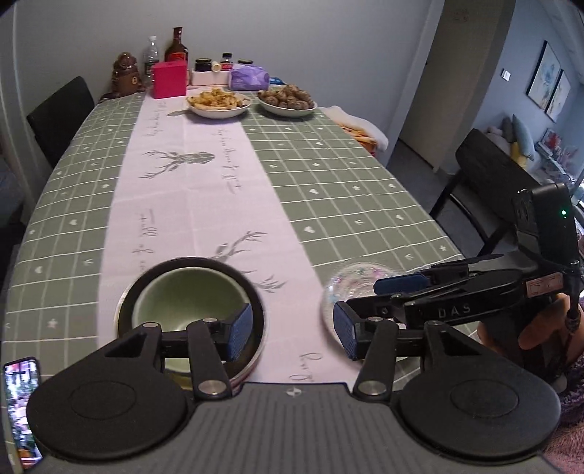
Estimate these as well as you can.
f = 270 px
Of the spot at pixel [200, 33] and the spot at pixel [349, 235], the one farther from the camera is the spot at pixel [200, 33].
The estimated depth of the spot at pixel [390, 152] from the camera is 175.7 centimeters.
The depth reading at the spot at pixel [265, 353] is 29.0 centimeters.
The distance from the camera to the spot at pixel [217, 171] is 51.0 centimeters.
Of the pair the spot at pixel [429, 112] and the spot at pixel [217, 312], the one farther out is the spot at pixel [429, 112].
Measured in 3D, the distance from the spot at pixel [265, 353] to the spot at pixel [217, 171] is 36.4 centimeters.
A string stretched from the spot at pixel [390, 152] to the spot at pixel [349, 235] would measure 156.3 centimeters.
